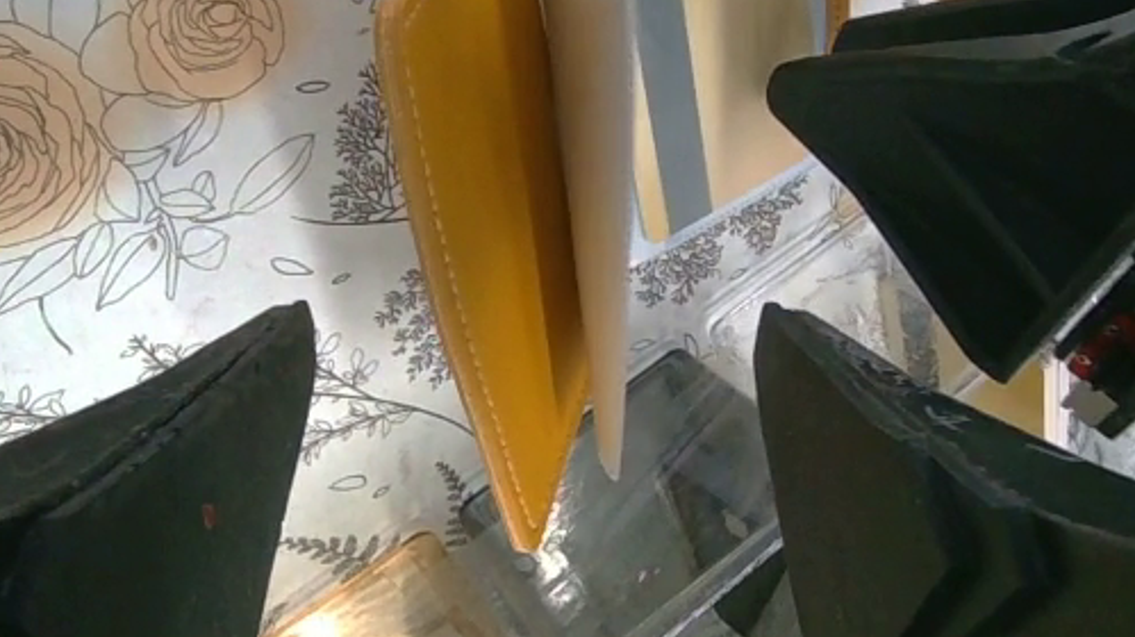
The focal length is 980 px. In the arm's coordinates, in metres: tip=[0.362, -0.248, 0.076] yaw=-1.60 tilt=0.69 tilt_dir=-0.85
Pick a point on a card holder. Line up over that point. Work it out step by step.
Card holder: at (490, 151)
Where the gripper would land: (515, 310)
Offset right in the picture ≈ -0.003 m
Offset up in the picture ≈ 0.027 m
Picture right, in the arm's axes = (cos(yaw), sin(yaw)) = (cos(-1.60), sin(-1.60)) = (-0.029, -1.000)
Picture up, in the arm's axes = (-sin(yaw), cos(yaw)) = (1.000, -0.029)
Move = offset right · picture right + offset up · picture up = -0.003 · (-0.029, -1.000) + 0.027 · (1.000, -0.029) = (0.027, 0.002) m
Target = tip + move = (0.362, -0.248) + (0.027, 0.002) = (0.389, -0.246) m
Distance to move = √(0.027² + 0.002²) = 0.027 m
Already lined up (within 0.02 m)? 0.027 ≥ 0.02, so no
